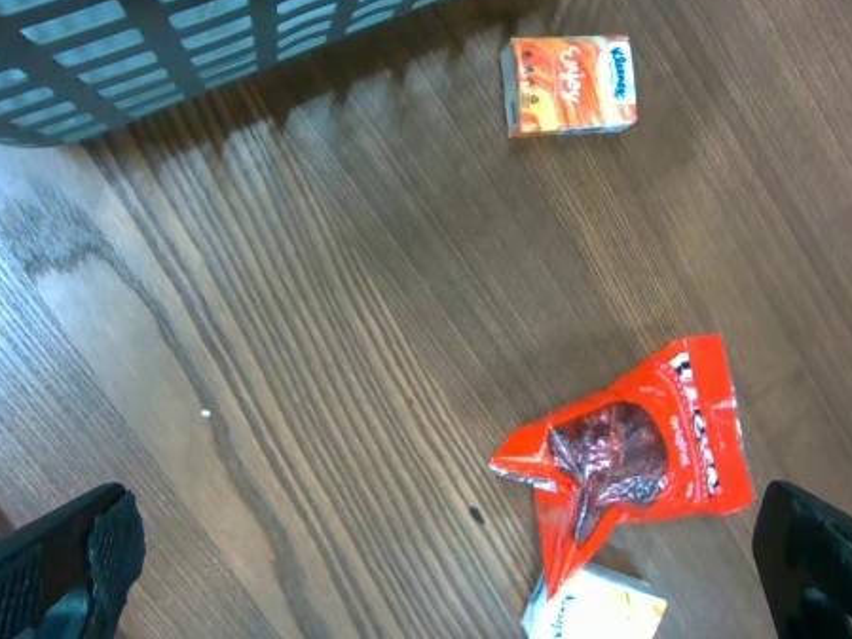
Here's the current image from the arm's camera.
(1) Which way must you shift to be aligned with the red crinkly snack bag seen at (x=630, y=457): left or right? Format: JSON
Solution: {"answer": "right"}
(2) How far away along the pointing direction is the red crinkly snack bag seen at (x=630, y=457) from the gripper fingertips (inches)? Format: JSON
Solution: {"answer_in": 7.8}
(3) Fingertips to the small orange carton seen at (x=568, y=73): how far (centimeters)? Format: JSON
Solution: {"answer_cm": 31.0}
